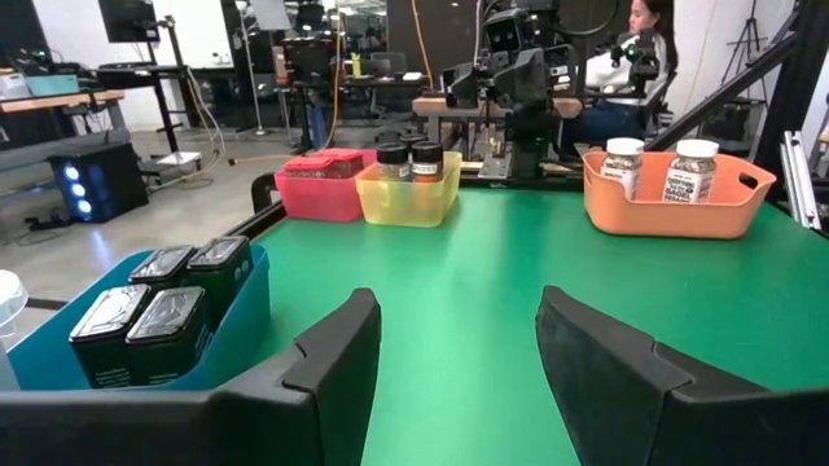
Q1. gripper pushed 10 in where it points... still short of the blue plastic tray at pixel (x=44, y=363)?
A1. no

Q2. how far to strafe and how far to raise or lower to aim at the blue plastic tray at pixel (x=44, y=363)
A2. Move 10.6 in to the left and 4.9 in down to align with the blue plastic tray at pixel (x=44, y=363).

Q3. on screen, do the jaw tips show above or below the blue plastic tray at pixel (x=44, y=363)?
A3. In the picture, the jaw tips are above the blue plastic tray at pixel (x=44, y=363).

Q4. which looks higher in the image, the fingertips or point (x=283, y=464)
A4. The fingertips are higher in the image.

